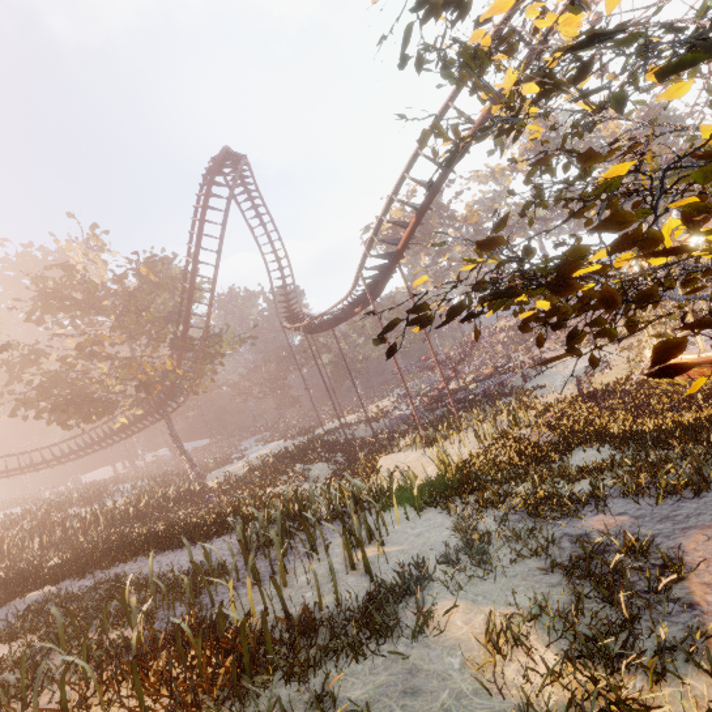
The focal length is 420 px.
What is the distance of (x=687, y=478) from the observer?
20.1 ft

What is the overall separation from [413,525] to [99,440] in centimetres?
3834

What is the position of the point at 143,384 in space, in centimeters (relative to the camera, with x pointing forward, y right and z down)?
(2991, -1468, 211)

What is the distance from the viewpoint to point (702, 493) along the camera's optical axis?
592 cm

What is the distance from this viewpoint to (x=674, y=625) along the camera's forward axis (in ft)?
12.5

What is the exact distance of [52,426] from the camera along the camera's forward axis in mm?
65442

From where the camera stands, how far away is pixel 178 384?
107 ft

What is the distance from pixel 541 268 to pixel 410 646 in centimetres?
442

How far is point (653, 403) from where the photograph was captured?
14662 millimetres

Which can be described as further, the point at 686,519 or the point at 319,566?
the point at 319,566

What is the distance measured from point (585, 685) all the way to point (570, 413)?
16.0 m

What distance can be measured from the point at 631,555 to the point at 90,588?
41.1 feet

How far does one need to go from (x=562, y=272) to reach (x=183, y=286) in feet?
101

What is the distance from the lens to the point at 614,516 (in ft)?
20.3

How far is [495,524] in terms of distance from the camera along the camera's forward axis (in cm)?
734

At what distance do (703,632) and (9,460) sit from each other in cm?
8003

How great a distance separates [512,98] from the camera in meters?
4.34

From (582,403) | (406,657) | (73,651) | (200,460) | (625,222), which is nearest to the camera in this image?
(625,222)

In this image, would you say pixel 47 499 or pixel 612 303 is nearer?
pixel 612 303

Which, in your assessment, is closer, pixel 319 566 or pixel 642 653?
pixel 642 653

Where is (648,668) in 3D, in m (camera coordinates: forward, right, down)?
(3.31, 2.52, 2.69)

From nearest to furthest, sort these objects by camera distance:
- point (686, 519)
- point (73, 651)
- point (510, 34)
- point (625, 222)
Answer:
point (625, 222) < point (510, 34) < point (686, 519) < point (73, 651)

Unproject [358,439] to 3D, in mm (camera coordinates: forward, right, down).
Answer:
(33128, 299, 6782)
